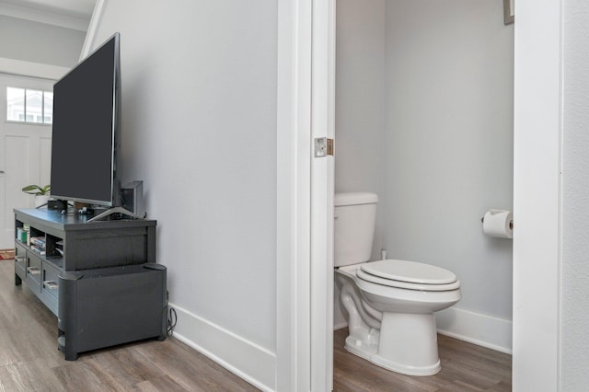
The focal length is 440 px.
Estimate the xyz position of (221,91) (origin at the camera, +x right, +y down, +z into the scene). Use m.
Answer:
(-0.31, -0.44, 1.86)

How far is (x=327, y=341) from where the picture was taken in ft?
4.96

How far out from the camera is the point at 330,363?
153cm

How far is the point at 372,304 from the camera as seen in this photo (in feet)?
6.32

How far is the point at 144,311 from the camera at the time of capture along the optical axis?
2.03 m

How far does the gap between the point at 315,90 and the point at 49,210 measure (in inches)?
92.0

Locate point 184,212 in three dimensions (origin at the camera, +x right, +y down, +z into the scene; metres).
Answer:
(-0.53, 0.08, 2.13)

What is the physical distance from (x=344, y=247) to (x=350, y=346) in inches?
18.1

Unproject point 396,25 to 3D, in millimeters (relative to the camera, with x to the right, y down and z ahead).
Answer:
(588, -988, 2564)

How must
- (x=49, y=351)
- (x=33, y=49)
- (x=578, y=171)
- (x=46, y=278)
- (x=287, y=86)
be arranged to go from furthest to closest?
(x=33, y=49), (x=46, y=278), (x=49, y=351), (x=287, y=86), (x=578, y=171)

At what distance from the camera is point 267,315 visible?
5.27 feet

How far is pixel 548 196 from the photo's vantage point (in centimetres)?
84

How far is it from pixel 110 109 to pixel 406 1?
1.72 m

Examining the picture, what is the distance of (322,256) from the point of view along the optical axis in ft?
4.95

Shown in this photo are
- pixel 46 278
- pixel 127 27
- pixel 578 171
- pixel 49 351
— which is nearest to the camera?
pixel 578 171

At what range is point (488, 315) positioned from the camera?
6.99 feet

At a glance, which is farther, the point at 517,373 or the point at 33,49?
the point at 33,49

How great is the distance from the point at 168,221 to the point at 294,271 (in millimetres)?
1024

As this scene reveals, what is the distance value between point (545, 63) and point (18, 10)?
198 inches

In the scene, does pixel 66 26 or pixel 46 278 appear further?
pixel 66 26

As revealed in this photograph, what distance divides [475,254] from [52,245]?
2.25m

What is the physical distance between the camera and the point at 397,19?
2.56 meters

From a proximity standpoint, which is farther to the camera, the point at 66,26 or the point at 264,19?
the point at 66,26
